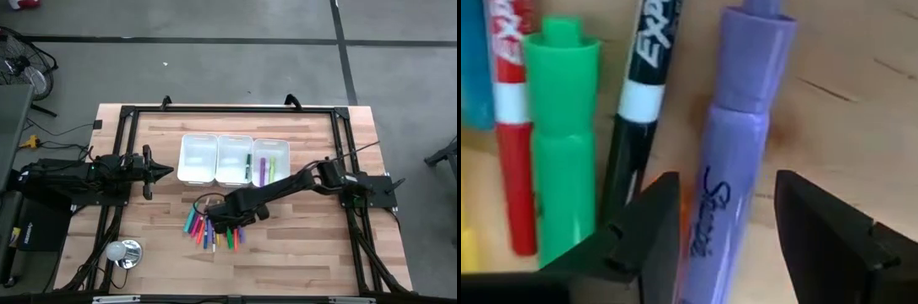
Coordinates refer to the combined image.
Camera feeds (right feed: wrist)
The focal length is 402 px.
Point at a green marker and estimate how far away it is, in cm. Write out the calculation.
Pixel: (564, 130)
Endpoints: (533, 141), (594, 141)
Size in the image = 594 - 533 = 61 px
Actual size: about 1.6 cm
Distance = focal length * actual size / size in the image = 402 * 1.6 / 61 = 10.5 cm
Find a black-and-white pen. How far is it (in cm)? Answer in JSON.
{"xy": [650, 57], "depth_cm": 9.9}
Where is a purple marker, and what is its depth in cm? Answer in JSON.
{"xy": [722, 168], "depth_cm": 10.5}
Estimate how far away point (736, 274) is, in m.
0.138
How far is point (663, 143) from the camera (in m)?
0.118
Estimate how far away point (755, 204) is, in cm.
12.6
